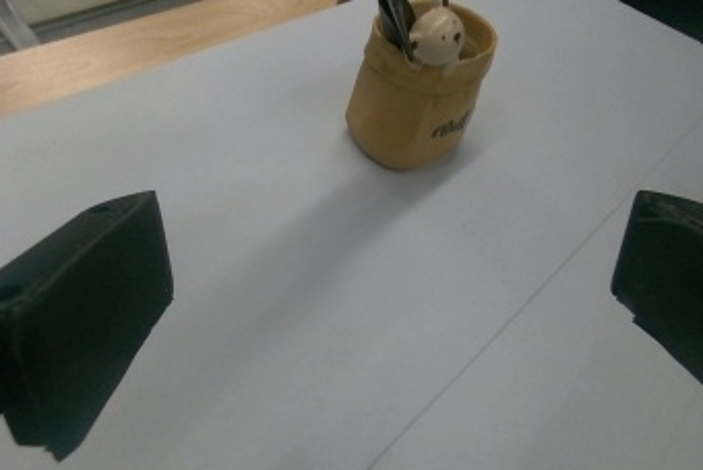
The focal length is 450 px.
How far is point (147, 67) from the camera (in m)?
0.357
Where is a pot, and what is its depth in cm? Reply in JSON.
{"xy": [418, 98], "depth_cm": 25.2}
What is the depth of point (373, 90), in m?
0.266
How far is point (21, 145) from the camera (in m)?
0.267
